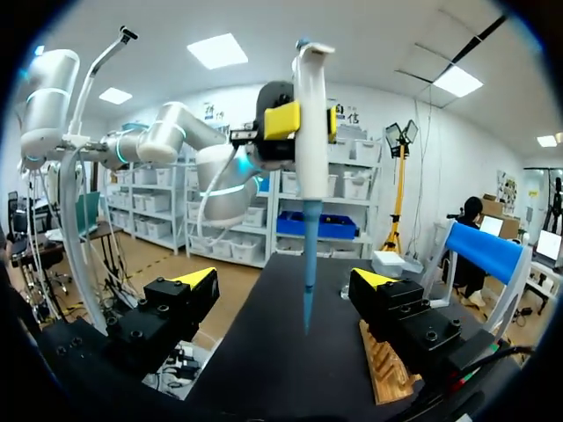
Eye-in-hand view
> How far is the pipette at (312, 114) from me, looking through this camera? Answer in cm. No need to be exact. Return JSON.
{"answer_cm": 12}
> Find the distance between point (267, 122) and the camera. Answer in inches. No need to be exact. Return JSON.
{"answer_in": 6}
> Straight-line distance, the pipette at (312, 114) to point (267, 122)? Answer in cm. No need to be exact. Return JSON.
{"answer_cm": 4}
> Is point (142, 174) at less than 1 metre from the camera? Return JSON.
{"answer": false}
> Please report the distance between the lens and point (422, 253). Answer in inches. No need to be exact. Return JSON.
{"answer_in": 88}
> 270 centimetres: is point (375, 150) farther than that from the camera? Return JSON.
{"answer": false}
